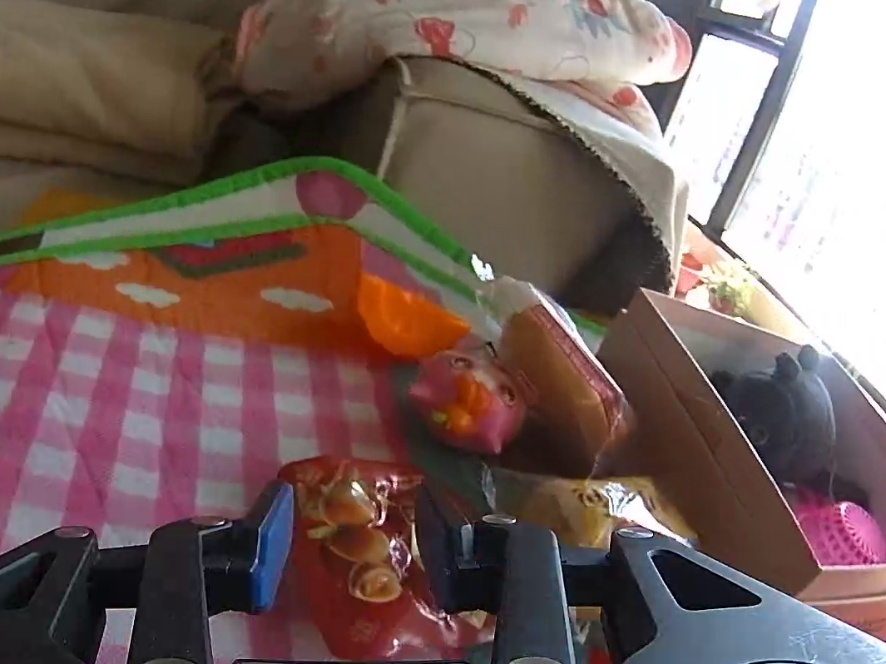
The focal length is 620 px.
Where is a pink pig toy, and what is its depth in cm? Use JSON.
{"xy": [467, 405], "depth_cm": 24.8}
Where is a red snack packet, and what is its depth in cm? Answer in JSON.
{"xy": [371, 559], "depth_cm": 18.9}
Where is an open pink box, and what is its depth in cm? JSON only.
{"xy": [683, 409], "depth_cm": 26.0}
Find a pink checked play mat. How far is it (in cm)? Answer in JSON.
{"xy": [59, 393], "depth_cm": 22.5}
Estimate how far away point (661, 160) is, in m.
0.389
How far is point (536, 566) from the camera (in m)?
0.085
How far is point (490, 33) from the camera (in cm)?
42.3
